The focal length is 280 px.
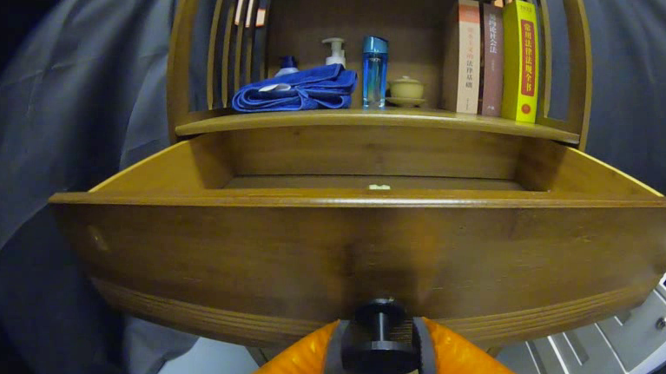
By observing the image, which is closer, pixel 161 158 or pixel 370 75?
pixel 161 158

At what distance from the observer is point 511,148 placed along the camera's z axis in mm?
404

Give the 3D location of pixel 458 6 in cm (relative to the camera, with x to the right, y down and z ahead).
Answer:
(21.3, -40.7, 39.6)

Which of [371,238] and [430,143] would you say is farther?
[430,143]

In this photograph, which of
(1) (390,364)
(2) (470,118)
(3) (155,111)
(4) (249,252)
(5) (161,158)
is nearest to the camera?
(1) (390,364)

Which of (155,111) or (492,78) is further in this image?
(155,111)

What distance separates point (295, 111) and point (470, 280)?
356 millimetres

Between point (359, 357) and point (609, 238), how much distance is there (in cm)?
16.9

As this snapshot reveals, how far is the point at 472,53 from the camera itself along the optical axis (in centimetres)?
41.8

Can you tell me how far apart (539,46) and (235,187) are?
22.84 inches

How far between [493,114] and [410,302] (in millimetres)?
468

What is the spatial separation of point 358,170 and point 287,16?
1.652 ft

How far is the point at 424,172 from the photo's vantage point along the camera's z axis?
0.444m

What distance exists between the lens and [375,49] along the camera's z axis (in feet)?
1.752

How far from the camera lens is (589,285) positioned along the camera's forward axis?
0.123m

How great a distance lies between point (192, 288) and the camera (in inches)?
6.22

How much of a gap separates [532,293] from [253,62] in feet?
2.157

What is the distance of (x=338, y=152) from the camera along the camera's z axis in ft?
1.460

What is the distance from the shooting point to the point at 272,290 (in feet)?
0.483

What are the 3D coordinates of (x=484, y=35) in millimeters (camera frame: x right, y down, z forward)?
(260, -337, 401)

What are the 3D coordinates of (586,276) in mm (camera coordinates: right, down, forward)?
(164, 64, 121)

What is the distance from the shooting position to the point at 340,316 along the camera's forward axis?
14.7cm

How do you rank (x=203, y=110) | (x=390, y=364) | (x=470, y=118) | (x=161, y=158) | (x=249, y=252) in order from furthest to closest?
1. (x=203, y=110)
2. (x=470, y=118)
3. (x=161, y=158)
4. (x=249, y=252)
5. (x=390, y=364)
